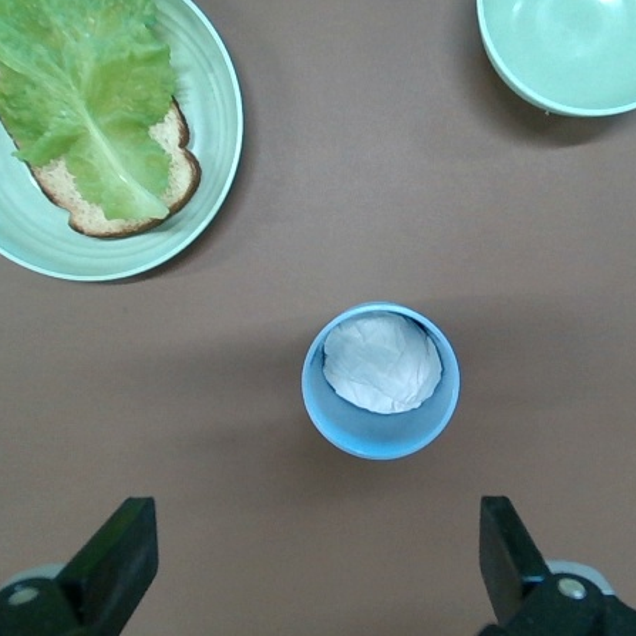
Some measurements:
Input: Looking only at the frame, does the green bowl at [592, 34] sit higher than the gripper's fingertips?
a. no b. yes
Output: b
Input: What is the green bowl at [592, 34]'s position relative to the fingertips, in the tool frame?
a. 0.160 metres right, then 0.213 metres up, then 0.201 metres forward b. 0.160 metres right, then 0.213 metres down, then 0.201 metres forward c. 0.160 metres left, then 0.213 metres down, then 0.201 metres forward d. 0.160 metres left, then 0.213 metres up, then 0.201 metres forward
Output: a
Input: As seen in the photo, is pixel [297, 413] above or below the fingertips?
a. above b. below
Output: a
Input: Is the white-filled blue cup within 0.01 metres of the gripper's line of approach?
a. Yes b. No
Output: b
